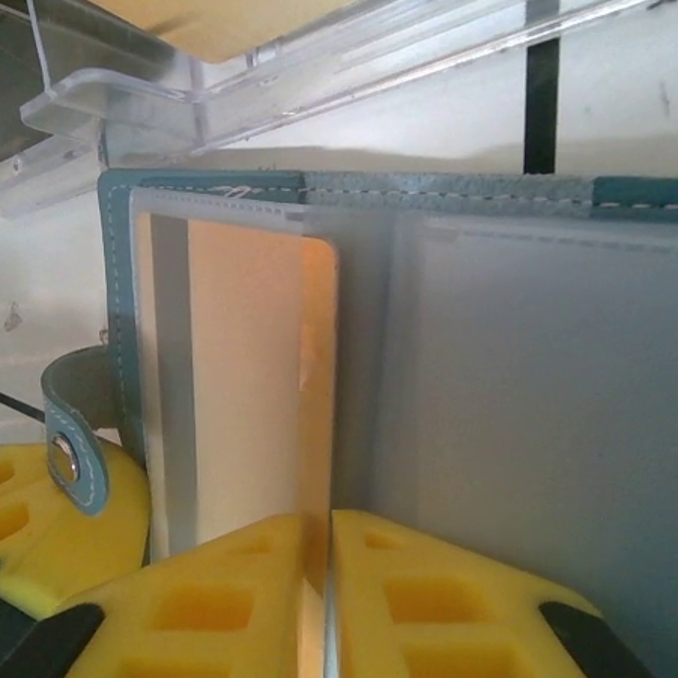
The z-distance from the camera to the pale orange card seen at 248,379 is 10 cm.
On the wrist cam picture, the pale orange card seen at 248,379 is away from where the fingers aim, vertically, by 2 cm up.
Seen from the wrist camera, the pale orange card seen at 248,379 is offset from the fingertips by 1 cm left.
